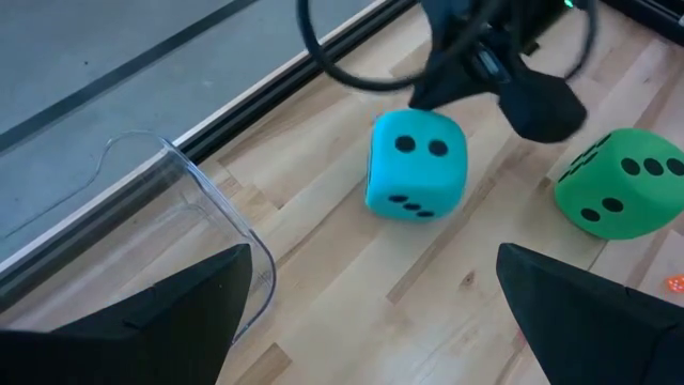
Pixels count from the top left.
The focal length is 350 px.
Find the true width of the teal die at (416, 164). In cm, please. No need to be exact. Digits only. 8
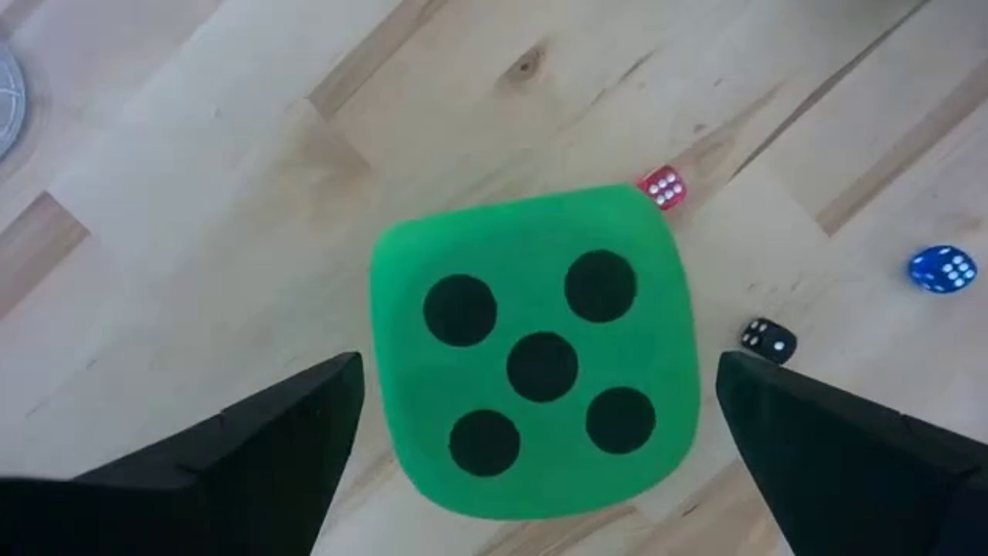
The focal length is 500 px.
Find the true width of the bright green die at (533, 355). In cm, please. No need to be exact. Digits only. 7
